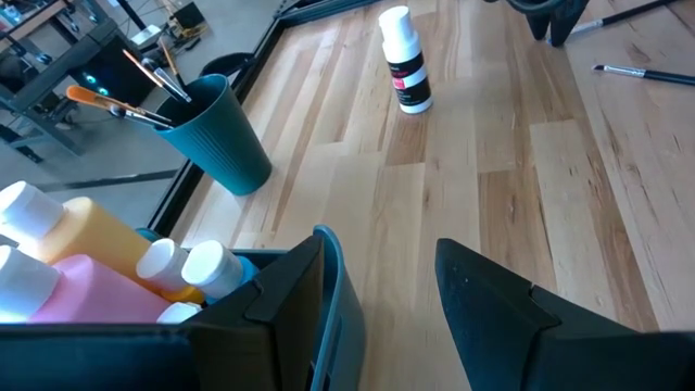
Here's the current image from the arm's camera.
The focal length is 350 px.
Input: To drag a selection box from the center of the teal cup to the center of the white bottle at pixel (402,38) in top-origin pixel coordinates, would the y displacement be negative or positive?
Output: negative
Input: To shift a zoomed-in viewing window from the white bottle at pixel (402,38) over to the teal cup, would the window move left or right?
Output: left
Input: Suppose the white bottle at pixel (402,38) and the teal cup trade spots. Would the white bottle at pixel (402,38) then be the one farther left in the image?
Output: yes
